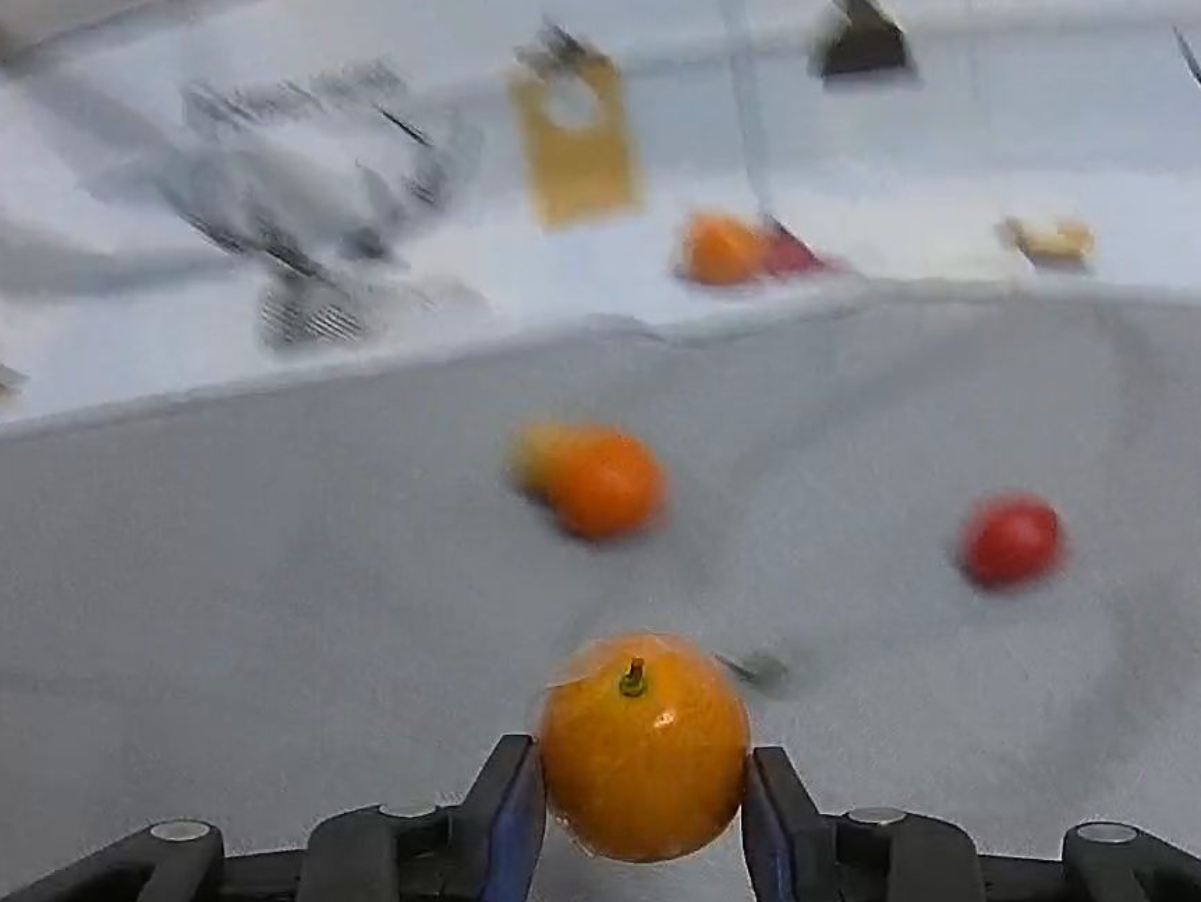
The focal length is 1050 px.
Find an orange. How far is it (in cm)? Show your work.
Pixel: (602, 488)
Edge pixels: (545, 485), (665, 485)
Span in the image = 665 - 545 = 120 px
Physical span ≈ 4.1 cm
Depth = focal length · physical span / span in the image = 1050 · 4.1 / 120 = 35.9 cm
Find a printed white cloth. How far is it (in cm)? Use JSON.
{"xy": [1074, 46], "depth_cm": 51.6}
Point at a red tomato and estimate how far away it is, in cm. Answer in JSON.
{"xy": [1009, 540], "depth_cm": 31.2}
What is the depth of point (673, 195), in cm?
56.1
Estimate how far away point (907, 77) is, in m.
0.531
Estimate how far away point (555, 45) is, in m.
0.530
